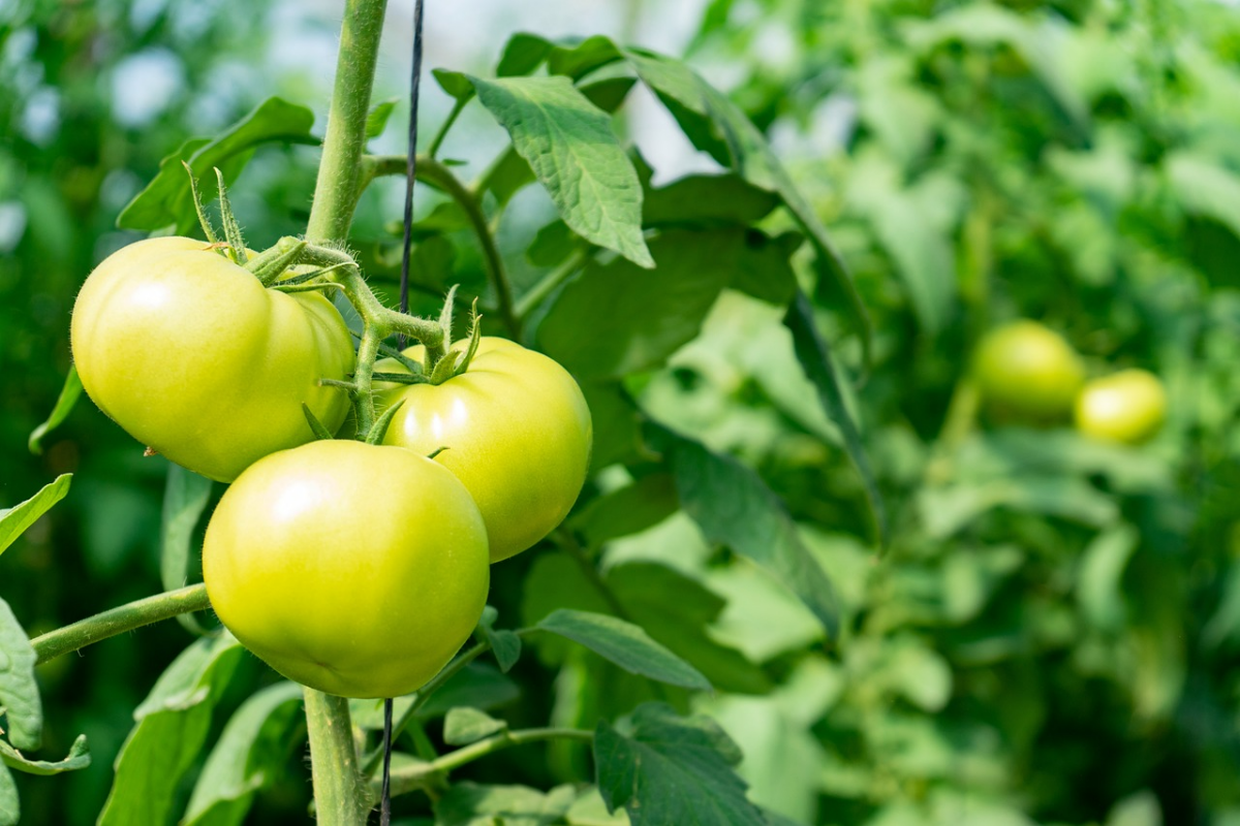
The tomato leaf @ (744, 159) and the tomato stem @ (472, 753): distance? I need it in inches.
approximately 8.2in
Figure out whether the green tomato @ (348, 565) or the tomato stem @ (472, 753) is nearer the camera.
the green tomato
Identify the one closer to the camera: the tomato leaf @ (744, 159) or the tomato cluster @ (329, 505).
the tomato cluster
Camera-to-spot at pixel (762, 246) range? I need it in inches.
approximately 25.2in
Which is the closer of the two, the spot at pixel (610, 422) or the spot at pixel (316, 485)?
the spot at pixel (316, 485)
